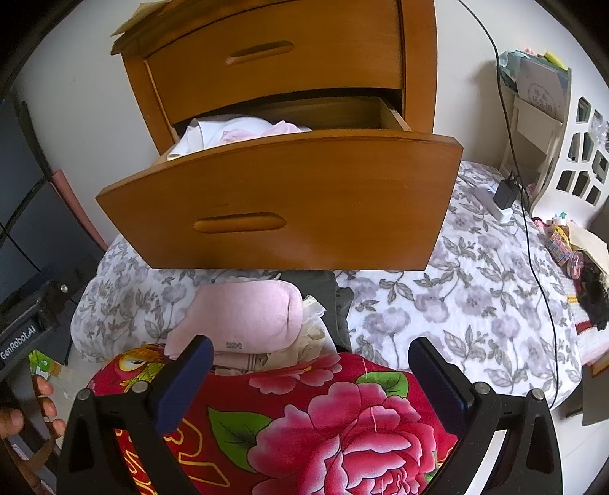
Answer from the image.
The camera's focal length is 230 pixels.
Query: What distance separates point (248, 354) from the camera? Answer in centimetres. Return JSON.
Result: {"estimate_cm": 22.9}
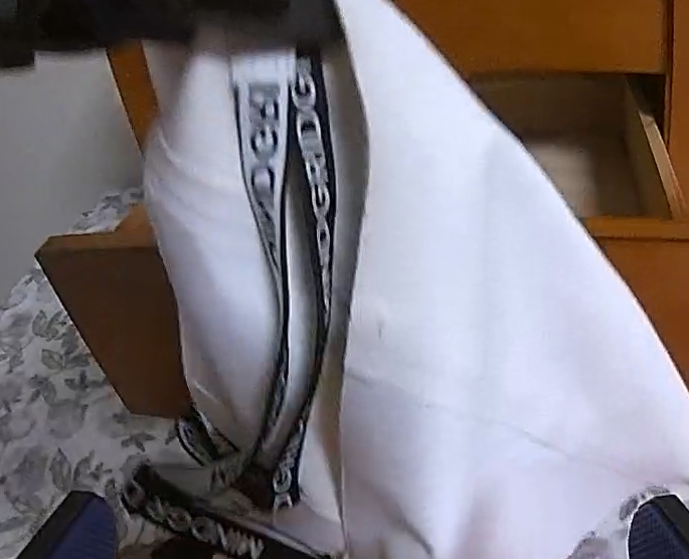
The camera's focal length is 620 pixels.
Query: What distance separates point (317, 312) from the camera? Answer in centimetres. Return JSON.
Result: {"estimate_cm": 13.5}
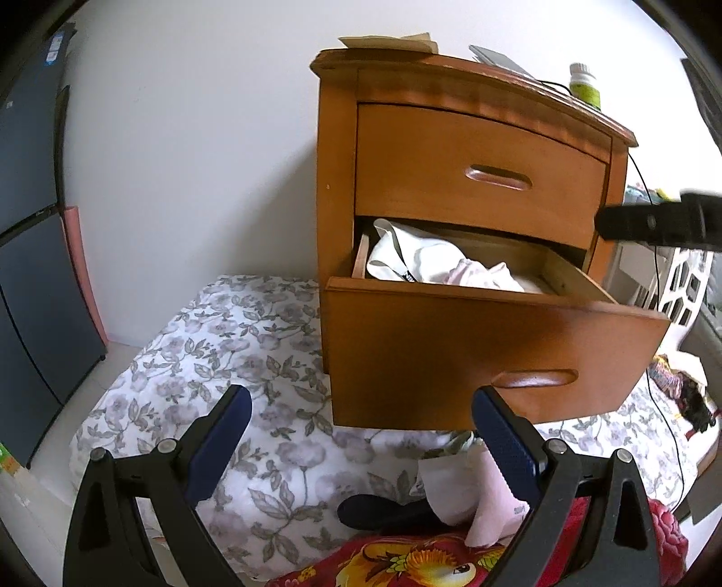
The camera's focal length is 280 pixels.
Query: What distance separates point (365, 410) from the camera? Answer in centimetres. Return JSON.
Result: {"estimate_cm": 23.5}
